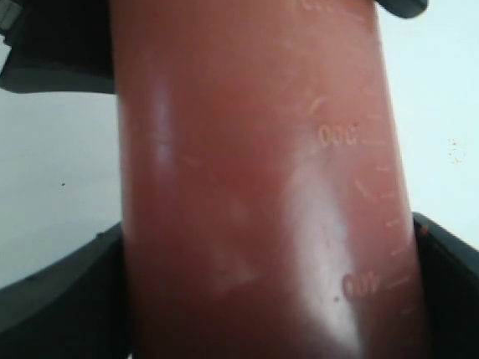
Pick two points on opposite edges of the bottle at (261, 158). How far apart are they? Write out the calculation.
True size ≈ 6.3 cm
Edge pixels: (121, 166), (397, 151)
Size in pixels = √((397 - 121)² + (166 - 151)²) = 276 px
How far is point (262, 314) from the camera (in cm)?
6.3
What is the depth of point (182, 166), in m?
0.077
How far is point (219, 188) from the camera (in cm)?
7.5
